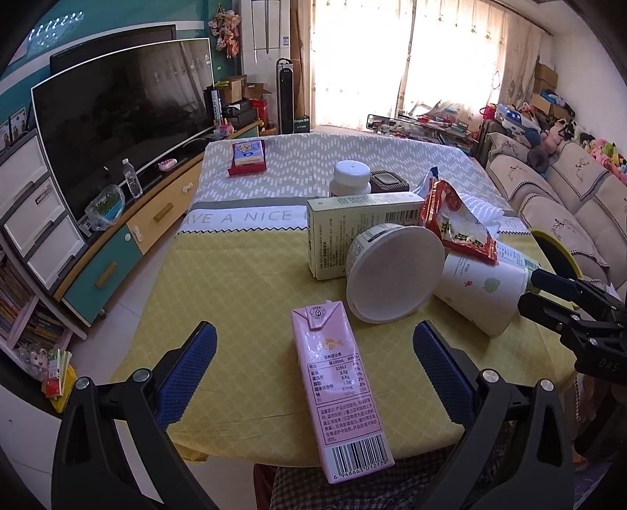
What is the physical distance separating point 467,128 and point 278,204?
2813 mm

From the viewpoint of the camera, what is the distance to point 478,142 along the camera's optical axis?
194.6 centimetres

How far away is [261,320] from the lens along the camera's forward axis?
21.3cm

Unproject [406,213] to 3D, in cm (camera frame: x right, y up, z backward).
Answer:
(9.4, 4.5, -22.2)

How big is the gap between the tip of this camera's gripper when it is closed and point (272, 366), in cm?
8.2

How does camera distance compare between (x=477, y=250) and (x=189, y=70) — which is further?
(x=189, y=70)

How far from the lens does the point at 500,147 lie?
4.897 ft

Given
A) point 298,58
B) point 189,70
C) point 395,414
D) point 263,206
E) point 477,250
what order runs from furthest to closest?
point 298,58, point 189,70, point 263,206, point 477,250, point 395,414

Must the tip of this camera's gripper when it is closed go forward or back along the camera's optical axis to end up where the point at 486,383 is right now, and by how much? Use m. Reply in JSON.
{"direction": "back", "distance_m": 0.075}

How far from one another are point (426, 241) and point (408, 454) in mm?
175

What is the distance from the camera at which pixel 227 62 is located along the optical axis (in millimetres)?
1723

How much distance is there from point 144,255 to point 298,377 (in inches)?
59.05

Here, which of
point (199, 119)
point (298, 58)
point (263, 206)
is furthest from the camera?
point (298, 58)

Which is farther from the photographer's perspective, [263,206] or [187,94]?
[187,94]

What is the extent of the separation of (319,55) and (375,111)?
39.94 inches

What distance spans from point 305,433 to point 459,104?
10.747ft

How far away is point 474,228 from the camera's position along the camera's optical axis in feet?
0.733

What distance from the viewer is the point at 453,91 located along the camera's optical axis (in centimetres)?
194.8

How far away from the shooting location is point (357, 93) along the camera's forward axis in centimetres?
239.7

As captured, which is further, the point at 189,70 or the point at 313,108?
the point at 313,108

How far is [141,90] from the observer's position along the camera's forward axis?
94.9 cm

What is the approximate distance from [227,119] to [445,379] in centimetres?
216.0

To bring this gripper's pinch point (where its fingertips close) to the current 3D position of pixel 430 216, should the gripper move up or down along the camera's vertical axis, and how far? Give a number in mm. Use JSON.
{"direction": "up", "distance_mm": 75}

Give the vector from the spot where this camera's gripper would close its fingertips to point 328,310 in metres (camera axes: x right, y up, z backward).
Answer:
(0.012, -0.002, -0.038)

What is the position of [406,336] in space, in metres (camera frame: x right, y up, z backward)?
(0.087, -0.071, -0.199)

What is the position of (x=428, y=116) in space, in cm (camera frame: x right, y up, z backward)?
(134.7, 164.4, -218.6)

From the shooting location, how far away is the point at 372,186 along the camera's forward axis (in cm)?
33.7
